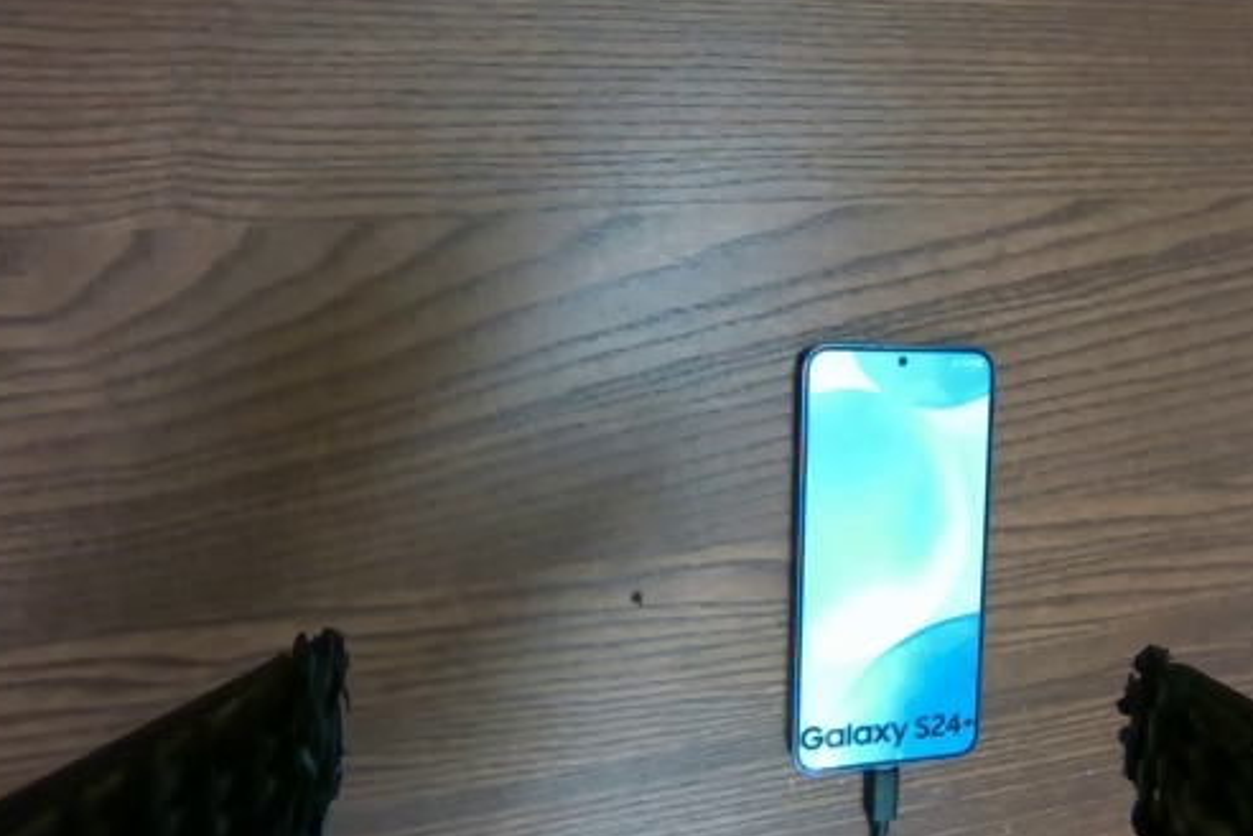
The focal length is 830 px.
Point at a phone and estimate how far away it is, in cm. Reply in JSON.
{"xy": [897, 403], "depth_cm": 30.2}
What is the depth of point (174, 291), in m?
0.249
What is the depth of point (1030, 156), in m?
0.318
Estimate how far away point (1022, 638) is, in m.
0.332
